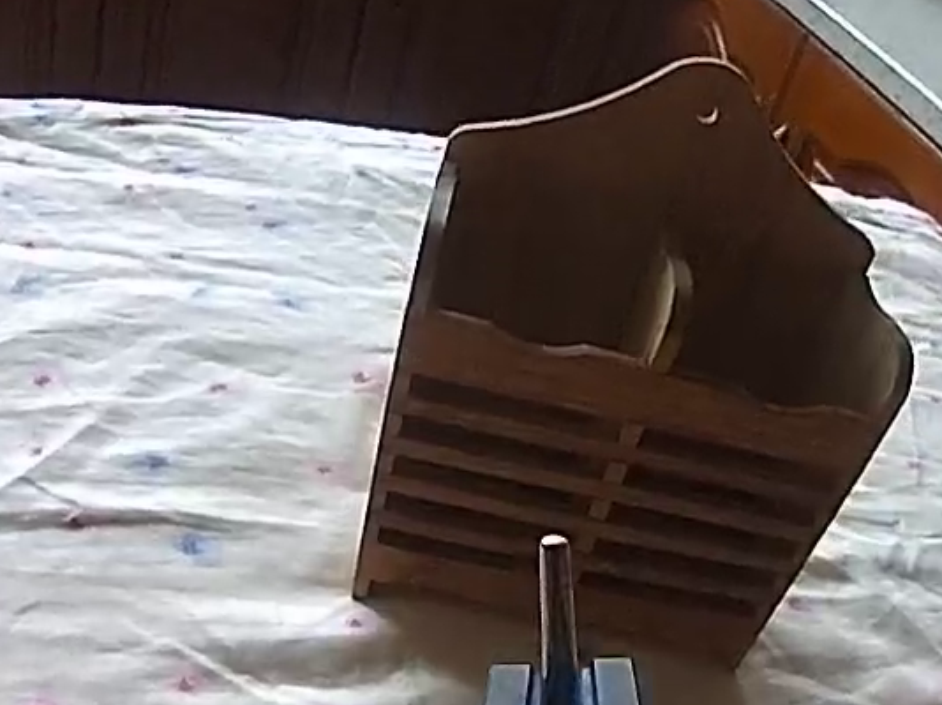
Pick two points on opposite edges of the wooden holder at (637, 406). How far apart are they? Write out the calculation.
Physical size ≈ 14.6 cm
Edges: (407, 303), (905, 403)
Size in pixels = √((905 − 407)² + (403 − 303)²) = 508 px
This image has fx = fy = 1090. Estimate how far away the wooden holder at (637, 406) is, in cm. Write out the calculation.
Depth = focal length × physical size / size in pixels = 1090 × 14.6 / 508 = 31.3 cm
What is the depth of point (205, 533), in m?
0.359
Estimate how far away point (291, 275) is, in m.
0.490
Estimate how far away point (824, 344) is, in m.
0.350
